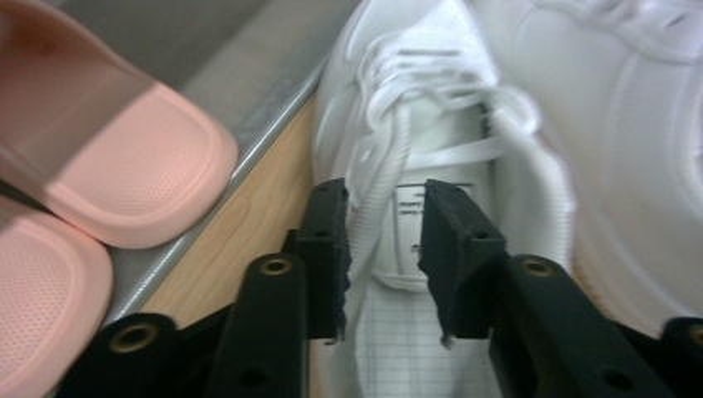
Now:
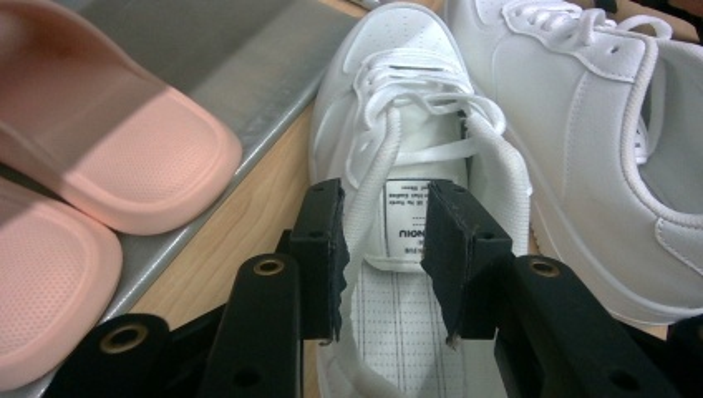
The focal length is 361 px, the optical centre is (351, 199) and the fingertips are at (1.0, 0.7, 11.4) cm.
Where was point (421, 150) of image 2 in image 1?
[436, 151]
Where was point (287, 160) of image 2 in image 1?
[289, 159]
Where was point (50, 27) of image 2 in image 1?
[28, 23]
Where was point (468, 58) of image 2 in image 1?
[490, 37]
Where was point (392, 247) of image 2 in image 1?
[403, 264]
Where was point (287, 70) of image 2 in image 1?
[288, 57]
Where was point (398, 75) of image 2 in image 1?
[408, 62]
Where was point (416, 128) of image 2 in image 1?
[430, 125]
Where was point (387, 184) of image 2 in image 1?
[397, 192]
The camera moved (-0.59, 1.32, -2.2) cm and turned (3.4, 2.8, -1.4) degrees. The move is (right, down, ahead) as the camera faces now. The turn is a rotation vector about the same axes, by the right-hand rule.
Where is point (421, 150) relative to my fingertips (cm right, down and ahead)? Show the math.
In image 1: (436, 151)
Lens distortion: small
Without the rotation = (436, 151) rotated by (-3.4, -2.8, 1.4) degrees = (418, 175)
Disparity in y = 175 - 150 = 25 px
Pixels from centre = 175 - 199 = -24 px
Depth = (focal length × move down - pixels from centre × move ahead) / disparity = (361 × 1.32 - (-24) × (-2.2)) / 25 = (476.52 - 52.8) / 25 = 423.72 / 25 = 16.9 cm
Right of the camera = (x - centre x) × depth / focal length = (421 - 351) × 16.9 / 361 = 3.3 cm
Down from the camera = (y - centre y) × depth / focal length = (150 - 199) × 16.9 / 361 = -2.3 cm
Offset = (right, down, depth) - fingertips = (3.3, -2.3, 16.9) - (1.0, 0.7, 11.4) = (2.3, -3.0, 5.5) cm
Between the fingers? no
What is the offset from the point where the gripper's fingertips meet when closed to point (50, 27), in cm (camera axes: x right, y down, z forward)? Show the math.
In image 1: (28, 23)
Lens distortion: small
Without the rotation = (28, 23) rotated by (-3.4, -2.8, 1.4) degrees = (9, 33)
Disparity in x = 9 - 50 = -41 px
Pixels from centre = 9 - 351 = -342 px
Depth = (focal length × move right - pixels from centre × move ahead) / disparity = (361 × (-0.59) - (-342) × (-2.2)) / (-41) = (-212.99 - 752.4) / (-41) = -965.39 / (-41) = 23.5 cm
Right of the camera ≈ -19.8 cm
Down from the camera ≈ -11.3 cm
Offset = (right, down, depth) - fingertips = (-19.8, -11.3, 23.5) - (1.0, 0.7, 11.4) = (-20.8, -12.0, 12.1) cm
Between the fingers? no
